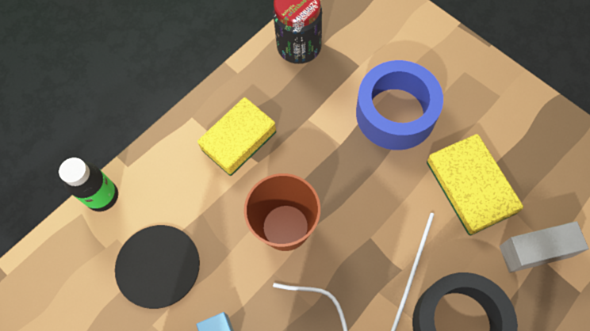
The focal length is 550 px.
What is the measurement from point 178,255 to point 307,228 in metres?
0.165

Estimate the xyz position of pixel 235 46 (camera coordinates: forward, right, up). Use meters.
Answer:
(1.679, -0.179, 0.358)

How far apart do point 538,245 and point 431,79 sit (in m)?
0.248

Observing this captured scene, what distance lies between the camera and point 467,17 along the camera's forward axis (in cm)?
169.0

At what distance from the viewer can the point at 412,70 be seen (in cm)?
73.3

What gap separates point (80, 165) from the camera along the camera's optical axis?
648 millimetres

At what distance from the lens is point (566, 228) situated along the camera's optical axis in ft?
2.123

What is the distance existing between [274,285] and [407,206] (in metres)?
0.198

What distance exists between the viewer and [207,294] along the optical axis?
26.80 inches

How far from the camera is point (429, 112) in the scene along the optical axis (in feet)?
2.326

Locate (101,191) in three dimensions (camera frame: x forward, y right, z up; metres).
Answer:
(0.684, -0.236, -0.032)

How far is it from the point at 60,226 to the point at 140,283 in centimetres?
13.4

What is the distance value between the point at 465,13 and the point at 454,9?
33 millimetres

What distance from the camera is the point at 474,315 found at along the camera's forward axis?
2.164 ft

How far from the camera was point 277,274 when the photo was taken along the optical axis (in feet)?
2.254

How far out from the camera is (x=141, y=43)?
169.3 centimetres

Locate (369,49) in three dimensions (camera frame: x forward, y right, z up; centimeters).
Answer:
(80.3, 10.7, 16.8)
